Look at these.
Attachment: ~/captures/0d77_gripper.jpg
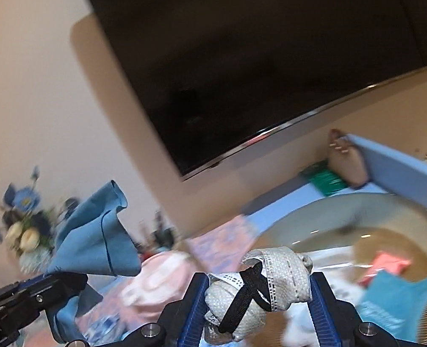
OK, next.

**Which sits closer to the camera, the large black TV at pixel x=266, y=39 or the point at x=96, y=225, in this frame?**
the point at x=96, y=225

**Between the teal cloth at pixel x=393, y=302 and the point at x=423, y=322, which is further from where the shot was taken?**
I think the teal cloth at pixel x=393, y=302.

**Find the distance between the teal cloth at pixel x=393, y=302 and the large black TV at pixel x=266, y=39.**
Best guess: 43.4 centimetres.

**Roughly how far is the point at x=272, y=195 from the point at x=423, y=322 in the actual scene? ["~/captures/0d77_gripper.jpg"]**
They're about 45.3 centimetres apart.

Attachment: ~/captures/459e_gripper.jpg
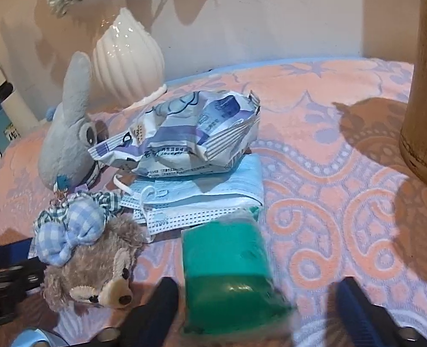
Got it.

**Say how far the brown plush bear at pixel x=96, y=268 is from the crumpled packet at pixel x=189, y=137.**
I'd say 8.8 centimetres.

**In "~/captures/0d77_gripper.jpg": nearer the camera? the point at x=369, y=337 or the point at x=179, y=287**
I'd say the point at x=369, y=337.

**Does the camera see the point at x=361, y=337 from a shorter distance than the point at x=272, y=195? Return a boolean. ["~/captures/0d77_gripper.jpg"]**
true

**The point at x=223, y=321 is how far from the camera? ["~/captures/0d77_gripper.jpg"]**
I'd estimate 9.6 centimetres.

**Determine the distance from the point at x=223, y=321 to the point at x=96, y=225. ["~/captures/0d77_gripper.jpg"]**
Best guess: 9.2 centimetres.

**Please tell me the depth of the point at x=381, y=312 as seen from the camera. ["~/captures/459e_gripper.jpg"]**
About 6.7 centimetres.

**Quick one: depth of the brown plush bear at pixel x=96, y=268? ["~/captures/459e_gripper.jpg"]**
11.9 centimetres, roughly.

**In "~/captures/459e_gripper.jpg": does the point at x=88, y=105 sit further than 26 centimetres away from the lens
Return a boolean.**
false

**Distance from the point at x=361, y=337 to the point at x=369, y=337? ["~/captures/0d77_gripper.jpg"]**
That's roughly 0.3 centimetres.

